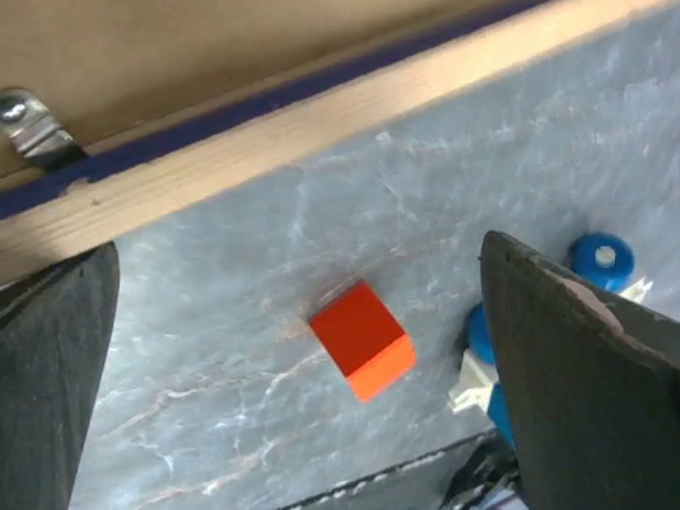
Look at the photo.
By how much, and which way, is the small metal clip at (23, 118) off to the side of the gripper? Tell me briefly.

I'd say 5.0 cm to the left.

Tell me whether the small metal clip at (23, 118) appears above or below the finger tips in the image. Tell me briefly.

The small metal clip at (23, 118) appears above the finger tips in the image.

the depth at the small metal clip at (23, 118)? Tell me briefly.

The depth is 12.0 cm.

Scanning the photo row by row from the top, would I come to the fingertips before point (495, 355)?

Yes.

